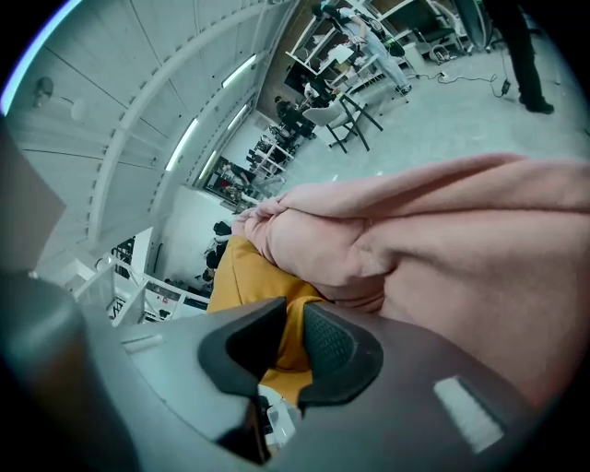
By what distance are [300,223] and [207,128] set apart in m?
5.016

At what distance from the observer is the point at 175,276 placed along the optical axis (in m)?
3.841

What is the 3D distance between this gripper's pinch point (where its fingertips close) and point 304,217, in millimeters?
72

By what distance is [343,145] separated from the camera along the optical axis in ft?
5.826

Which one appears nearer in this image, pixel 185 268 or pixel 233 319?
pixel 233 319

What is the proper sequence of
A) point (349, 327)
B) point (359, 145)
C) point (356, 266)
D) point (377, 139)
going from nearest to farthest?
point (349, 327)
point (356, 266)
point (377, 139)
point (359, 145)

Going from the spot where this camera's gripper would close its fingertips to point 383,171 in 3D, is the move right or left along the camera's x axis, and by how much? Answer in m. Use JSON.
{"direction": "right", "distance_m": 0.788}

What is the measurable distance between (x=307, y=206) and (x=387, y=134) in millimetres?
1714

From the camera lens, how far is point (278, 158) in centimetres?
406.1

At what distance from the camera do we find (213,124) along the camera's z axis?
3311mm

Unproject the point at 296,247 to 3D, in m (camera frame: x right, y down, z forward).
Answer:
(0.001, 0.015, 0.126)

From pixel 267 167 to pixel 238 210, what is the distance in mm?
1814

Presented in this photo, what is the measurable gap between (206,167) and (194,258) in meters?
3.260

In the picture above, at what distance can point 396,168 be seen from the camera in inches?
37.12

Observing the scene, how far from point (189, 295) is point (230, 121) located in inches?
215.35

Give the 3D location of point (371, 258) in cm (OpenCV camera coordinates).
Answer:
(5.7, 2.1, 9.6)

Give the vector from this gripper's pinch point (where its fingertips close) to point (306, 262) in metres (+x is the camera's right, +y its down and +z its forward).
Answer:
(0.017, -0.026, 0.014)

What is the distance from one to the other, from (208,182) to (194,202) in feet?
3.325

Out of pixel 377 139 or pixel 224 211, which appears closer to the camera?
pixel 377 139

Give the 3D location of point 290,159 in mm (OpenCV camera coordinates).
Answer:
(-124, -2189, 4003)

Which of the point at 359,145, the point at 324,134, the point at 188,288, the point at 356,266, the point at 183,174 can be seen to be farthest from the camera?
the point at 188,288

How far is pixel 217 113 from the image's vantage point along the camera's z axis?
3036 millimetres

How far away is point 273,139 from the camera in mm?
3761

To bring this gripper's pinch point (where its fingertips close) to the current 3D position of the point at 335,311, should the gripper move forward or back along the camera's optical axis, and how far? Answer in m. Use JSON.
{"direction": "back", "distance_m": 0.026}

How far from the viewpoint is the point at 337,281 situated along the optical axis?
0.105 m

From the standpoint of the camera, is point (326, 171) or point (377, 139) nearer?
point (377, 139)

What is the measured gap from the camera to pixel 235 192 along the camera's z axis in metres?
4.498
